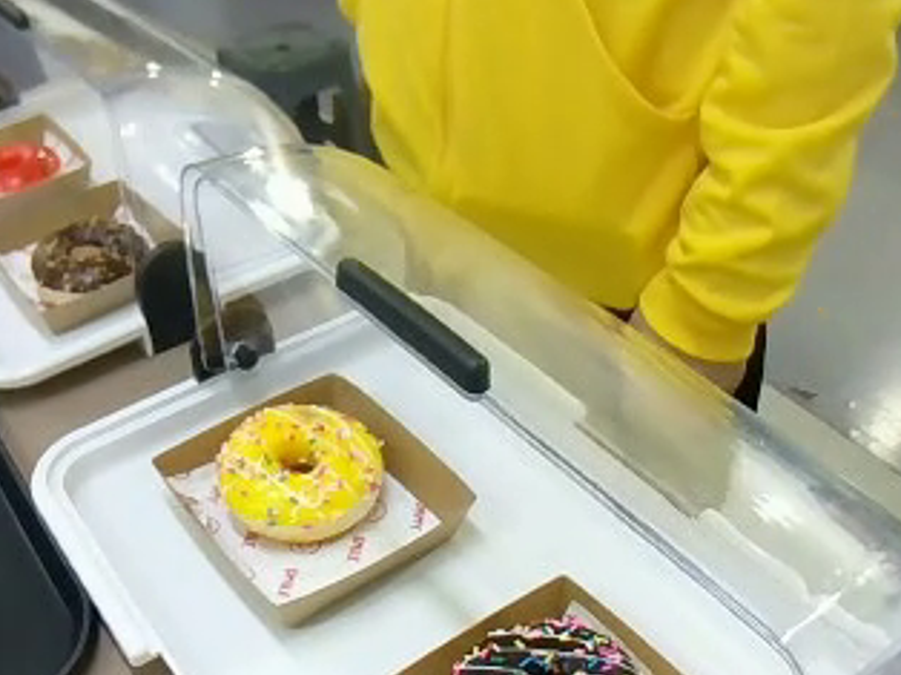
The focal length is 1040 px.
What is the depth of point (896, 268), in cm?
224.6
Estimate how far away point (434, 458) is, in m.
0.585
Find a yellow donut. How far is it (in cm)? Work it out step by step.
Pixel: (296, 469)
Opposite edges: (219, 473), (383, 473)
Size in pixels = 383 - 219 = 164 px
Physical size ≈ 9.2 cm
Distance from the camera = focal length × physical size / size in pixels = 1040 × 9.2 / 164 = 58.3 cm
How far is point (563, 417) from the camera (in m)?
0.413
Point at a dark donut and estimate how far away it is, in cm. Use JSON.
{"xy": [566, 664], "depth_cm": 46.1}
